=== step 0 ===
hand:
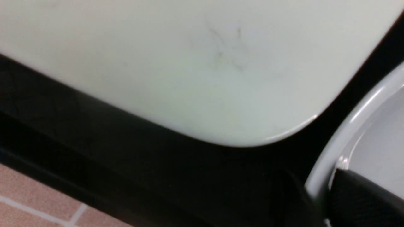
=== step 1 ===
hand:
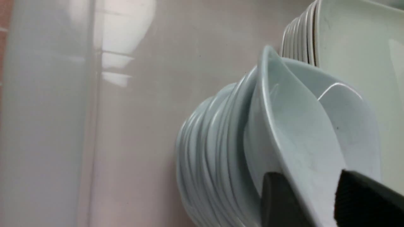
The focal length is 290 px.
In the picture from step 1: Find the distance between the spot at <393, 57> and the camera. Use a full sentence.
The estimated depth of the spot at <393, 57> from the camera is 34.2 cm.

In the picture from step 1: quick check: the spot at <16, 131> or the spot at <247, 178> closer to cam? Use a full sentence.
Checking the spot at <16, 131> against the spot at <247, 178>, the one with less depth is the spot at <247, 178>.

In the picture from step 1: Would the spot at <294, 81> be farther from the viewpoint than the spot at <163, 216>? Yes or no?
No.

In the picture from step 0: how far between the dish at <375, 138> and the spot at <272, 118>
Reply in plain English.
Straight-line distance, the dish at <375, 138> to the spot at <272, 118>: 5.7 cm.

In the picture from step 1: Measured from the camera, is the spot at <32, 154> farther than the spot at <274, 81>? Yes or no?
Yes.

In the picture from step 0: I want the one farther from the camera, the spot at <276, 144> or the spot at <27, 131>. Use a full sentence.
Measured from the camera, the farther of the spot at <276, 144> and the spot at <27, 131> is the spot at <276, 144>.

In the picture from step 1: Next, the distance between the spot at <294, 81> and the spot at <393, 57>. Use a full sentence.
Going straight from the spot at <294, 81> to the spot at <393, 57> covers 24.6 cm.

